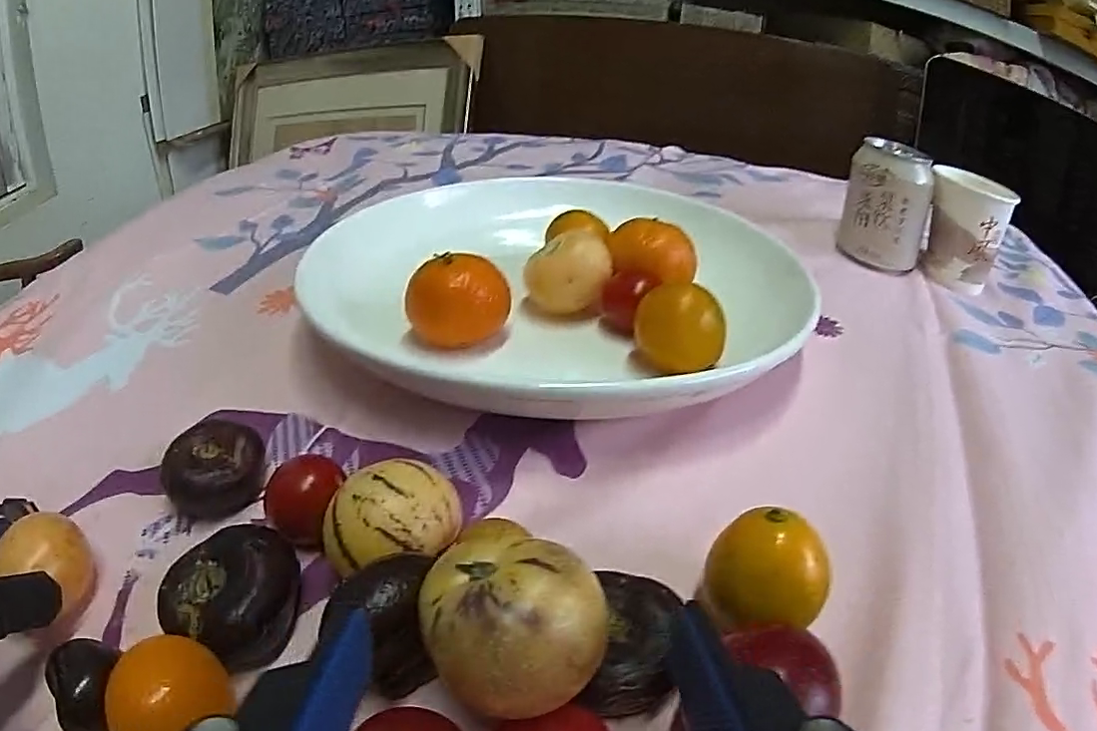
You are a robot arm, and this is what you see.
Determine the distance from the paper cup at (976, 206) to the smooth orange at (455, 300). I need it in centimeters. Approximately 37.0 centimeters.
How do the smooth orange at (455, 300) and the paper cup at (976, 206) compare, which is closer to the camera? The smooth orange is closer.
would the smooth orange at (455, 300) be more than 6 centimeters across Nope.
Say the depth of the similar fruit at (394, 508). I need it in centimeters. 16.3 centimeters from the camera.
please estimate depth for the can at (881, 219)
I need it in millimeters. The depth is 356 millimeters.
